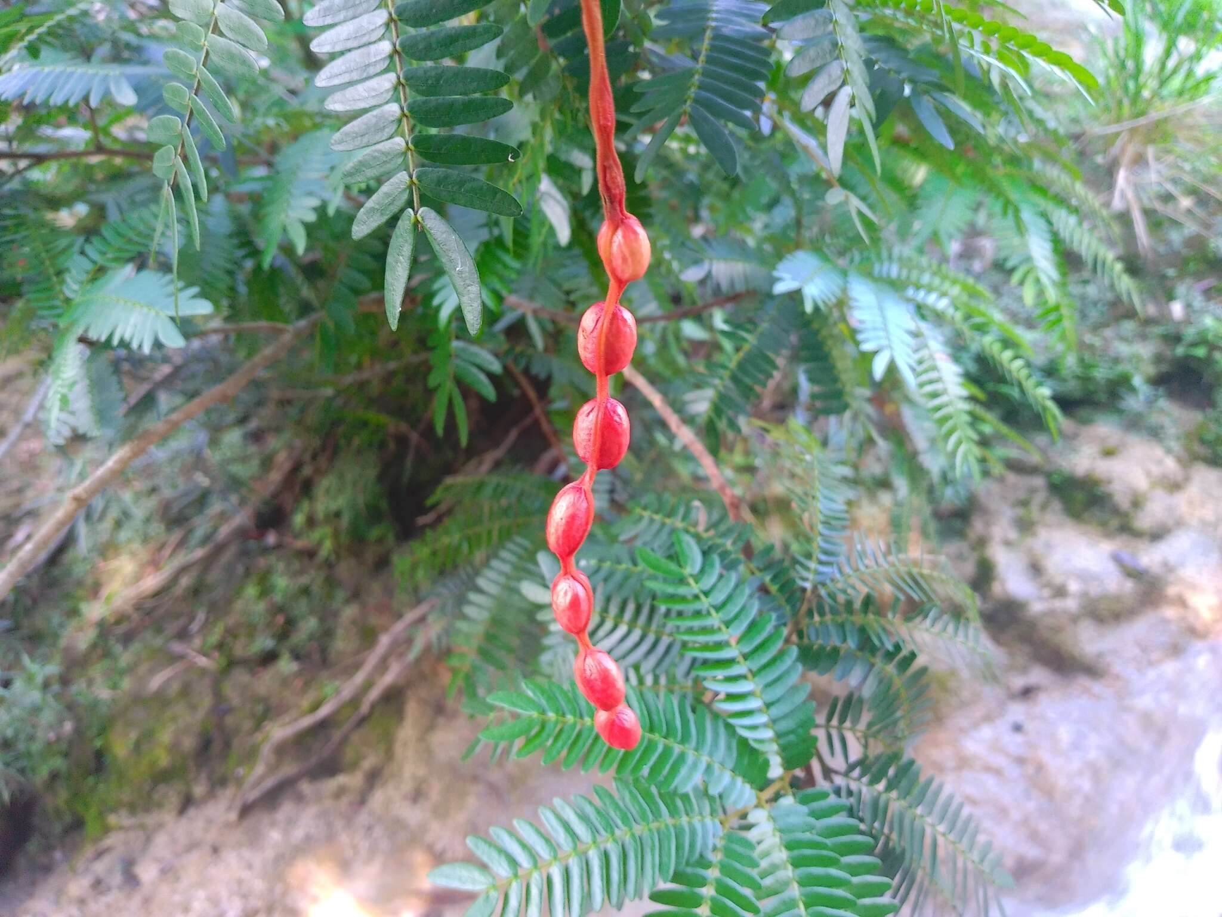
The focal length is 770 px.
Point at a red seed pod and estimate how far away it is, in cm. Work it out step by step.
Position in the image: (568, 520)
Edge pixels: (561, 559), (578, 480)
Apparent size = sqrt((578 - 561)**2 + (559 - 480)**2) = 81 px
Physical size ~ 1.2 cm
Distance = focal length * physical size / apparent size = 770 * 1.2 / 81 = 11.4 cm
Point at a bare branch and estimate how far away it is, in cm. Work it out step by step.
Position in the image: (687, 442)
Edge pixels: (628, 366), (742, 516)
Apparent size = sqrt((742 - 628)**2 + (516 - 366)**2) = 188 px
Physical size ~ 6.0 cm
Distance = focal length * physical size / apparent size = 770 * 6.0 / 188 = 24.6 cm
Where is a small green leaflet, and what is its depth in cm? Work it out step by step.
Position in the image: (456, 265)
Edge pixels: (429, 207), (478, 332)
Apparent size = sqrt((478 - 429)**2 + (332 - 207)**2) = 134 px
Physical size ~ 2.1 cm
Distance = focal length * physical size / apparent size = 770 * 2.1 / 134 = 12.1 cm
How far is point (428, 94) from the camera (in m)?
0.134
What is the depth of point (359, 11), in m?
0.132
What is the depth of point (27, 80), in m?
0.192
